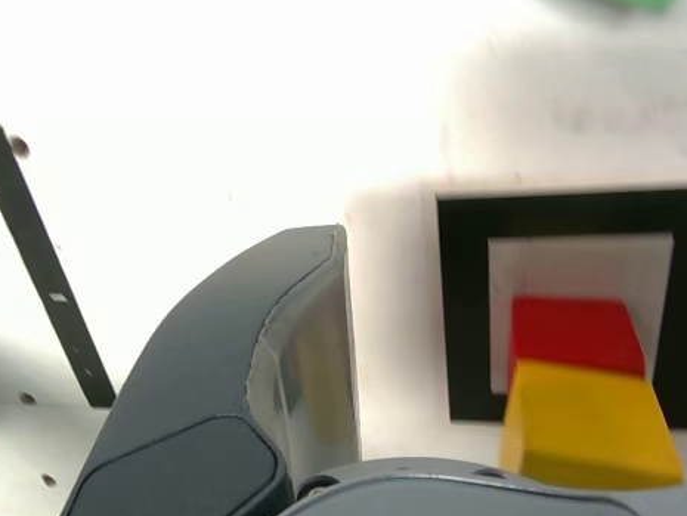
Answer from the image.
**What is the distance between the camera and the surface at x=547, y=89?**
~18.4 cm

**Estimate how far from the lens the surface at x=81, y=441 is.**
~31.8 cm

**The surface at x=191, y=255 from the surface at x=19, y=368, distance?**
~13.6 cm

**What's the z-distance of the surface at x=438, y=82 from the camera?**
~19.0 cm

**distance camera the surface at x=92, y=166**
~23.3 cm

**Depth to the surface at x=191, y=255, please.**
~24.2 cm

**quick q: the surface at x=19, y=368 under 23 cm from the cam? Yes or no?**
No

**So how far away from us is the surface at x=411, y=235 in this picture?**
~21.7 cm

